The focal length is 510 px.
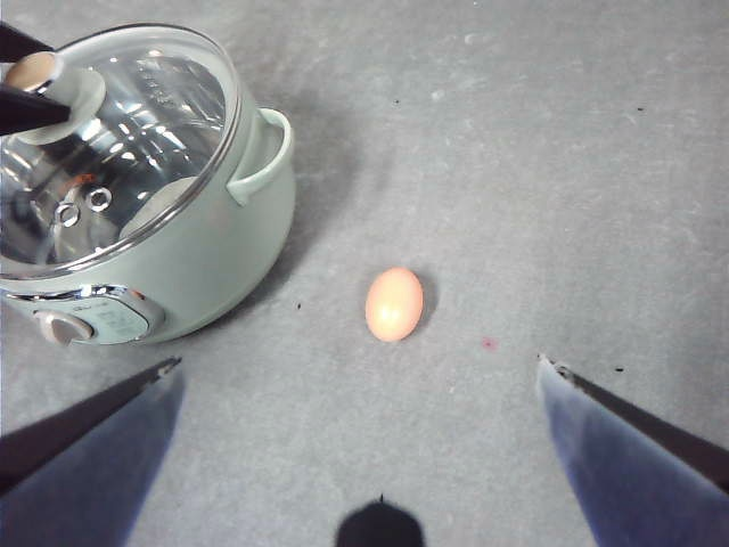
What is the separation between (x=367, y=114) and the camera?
0.514 meters

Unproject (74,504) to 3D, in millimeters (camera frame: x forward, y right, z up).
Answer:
(84, -49, -38)

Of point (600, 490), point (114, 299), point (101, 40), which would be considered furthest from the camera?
point (101, 40)

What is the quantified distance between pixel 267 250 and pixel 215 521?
199 millimetres

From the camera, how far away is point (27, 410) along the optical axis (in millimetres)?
432

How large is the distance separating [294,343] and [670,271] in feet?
0.945

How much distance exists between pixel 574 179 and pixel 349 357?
0.237 m

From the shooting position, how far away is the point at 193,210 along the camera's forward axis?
0.331 meters

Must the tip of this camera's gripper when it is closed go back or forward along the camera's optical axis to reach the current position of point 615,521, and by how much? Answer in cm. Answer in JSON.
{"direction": "back", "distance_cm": 2.3}

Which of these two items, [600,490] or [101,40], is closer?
[600,490]

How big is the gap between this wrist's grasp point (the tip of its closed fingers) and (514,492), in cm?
25.2

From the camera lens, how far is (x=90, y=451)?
0.286 feet

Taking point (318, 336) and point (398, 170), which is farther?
point (398, 170)

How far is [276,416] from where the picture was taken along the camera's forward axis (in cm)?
38.8

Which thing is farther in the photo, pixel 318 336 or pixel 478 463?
pixel 318 336

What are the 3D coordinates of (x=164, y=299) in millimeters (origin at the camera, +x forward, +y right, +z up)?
(360, -146, -19)

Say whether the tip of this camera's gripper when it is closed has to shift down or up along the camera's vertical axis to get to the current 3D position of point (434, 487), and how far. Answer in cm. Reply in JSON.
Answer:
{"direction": "down", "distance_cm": 11.3}

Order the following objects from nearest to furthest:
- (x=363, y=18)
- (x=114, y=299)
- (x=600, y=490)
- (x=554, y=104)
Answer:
(x=600, y=490), (x=114, y=299), (x=554, y=104), (x=363, y=18)

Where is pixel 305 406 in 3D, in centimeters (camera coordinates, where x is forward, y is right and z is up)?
(38.6, -5.1, -10.1)

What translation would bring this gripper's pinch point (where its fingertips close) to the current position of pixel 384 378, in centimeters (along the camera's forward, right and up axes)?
(26.1, 0.7, -5.0)

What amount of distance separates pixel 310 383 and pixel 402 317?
0.297 feet

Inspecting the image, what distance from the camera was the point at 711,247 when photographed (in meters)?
0.378

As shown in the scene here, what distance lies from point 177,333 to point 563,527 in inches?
11.87

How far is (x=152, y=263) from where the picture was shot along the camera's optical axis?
0.333m

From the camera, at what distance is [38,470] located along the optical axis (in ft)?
0.249

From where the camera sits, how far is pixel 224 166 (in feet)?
1.130

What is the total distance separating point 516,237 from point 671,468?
34.2 cm
